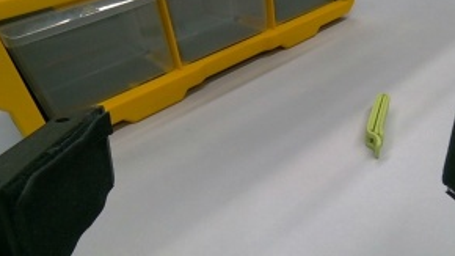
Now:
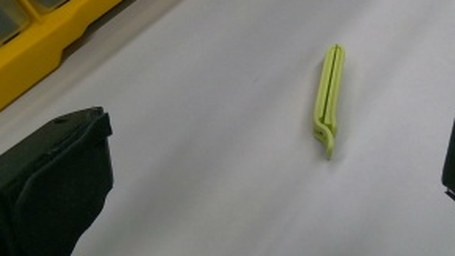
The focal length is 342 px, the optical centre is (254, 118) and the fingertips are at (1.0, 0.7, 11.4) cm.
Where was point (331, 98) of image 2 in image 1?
[379, 119]
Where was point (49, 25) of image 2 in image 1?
[184, 71]
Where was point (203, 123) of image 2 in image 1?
[283, 135]
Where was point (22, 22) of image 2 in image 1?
[168, 68]
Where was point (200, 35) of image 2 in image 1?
[283, 89]
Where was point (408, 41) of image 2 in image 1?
[438, 98]
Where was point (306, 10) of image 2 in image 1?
[361, 78]
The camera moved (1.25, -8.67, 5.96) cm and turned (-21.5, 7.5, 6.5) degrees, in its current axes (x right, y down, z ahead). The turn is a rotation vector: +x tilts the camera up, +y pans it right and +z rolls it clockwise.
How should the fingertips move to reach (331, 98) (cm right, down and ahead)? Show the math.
Match in image 1: (379, 119)
Lens distortion: small
Corrected for the turn = (379, 119) rotated by (21.5, -7.5, -6.5) degrees = (329, -26)
Disparity in y = -26 - 98 = -124 px
Pixels from centre = -26 - 118 = -144 px
Depth = (focal length * move down - pixels from centre * move ahead) / disparity = (342 * (-8.67) - (-144) * 5.96) / (-124) = (-2965.14 - (-858.24)) / (-124) = -2106.9 / (-124) = 17.0 cm
Right of the camera = (x - centre x) * depth / focal length = (331 - 254) * 17.0 / 342 = 3.8 cm
Down from the camera = (y - centre y) * depth / focal length = (98 - 118) * 17.0 / 342 = -1.0 cm
From the fingertips = (right, down, depth) - fingertips = (3.8, -1.0, 17.0) - (1.0, 0.7, 11.4) = (2.8, -1.7, 5.6) cm
Between the fingers? no
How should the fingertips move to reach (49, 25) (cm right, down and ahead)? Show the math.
Match in image 1: (184, 71)
Lens distortion: small
Corrected for the turn = (184, 71) rotated by (21.5, -7.5, -6.5) degrees = (108, -66)
Disparity in y = -66 - 25 = -91 px
Pixels from centre = -66 - 118 = -184 px
Depth = (focal length * move down - pixels from centre * move ahead) / disparity = (342 * (-8.67) - (-184) * 5.96) / (-91) = (-2965.14 - (-1096.64)) / (-91) = -1868.5 / (-91) = 20.5 cm
Right of the camera = (x - centre x) * depth / focal length = (49 - 254) * 20.5 / 342 = -12.3 cm
Down from the camera = (y - centre y) * depth / focal length = (25 - 118) * 20.5 / 342 = -5.6 cm
From the fingertips = (right, down, depth) - fingertips = (-12.3, -5.6, 20.5) - (1.0, 0.7, 11.4) = (-13.3, -6.3, 9.1) cm
Between the fingers? no
